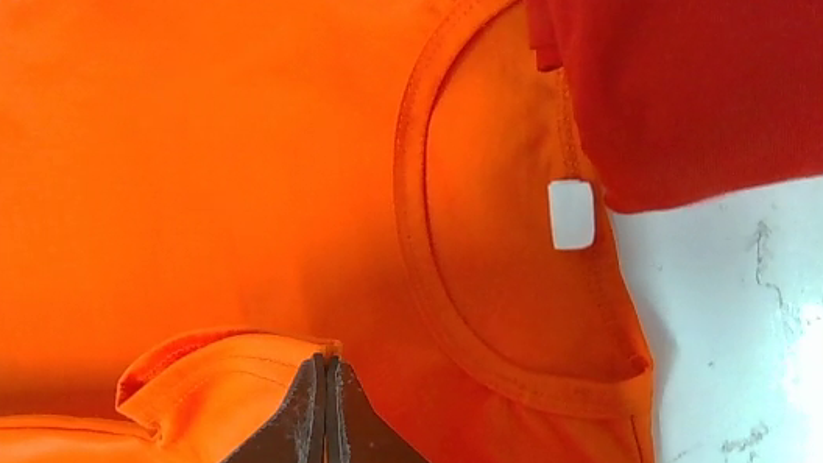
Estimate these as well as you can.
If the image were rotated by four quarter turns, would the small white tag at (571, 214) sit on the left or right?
right
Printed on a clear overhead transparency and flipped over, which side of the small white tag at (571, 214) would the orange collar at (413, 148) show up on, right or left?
right
